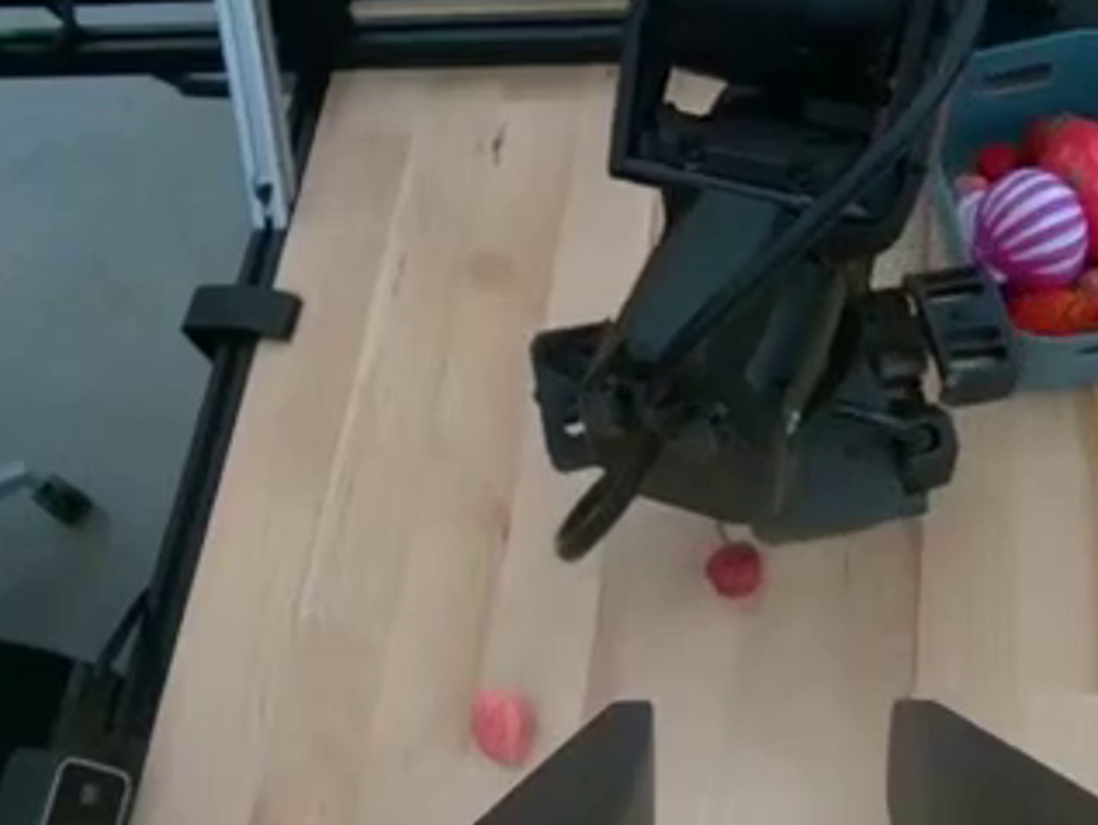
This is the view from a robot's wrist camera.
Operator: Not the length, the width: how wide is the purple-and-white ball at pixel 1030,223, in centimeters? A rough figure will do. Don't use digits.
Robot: Four centimetres
